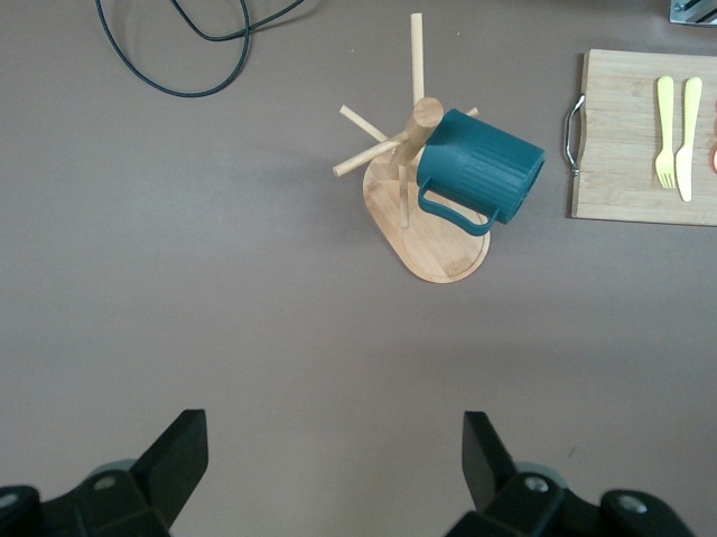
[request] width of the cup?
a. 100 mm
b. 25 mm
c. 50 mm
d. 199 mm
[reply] a. 100 mm
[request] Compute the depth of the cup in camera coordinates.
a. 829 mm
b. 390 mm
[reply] b. 390 mm
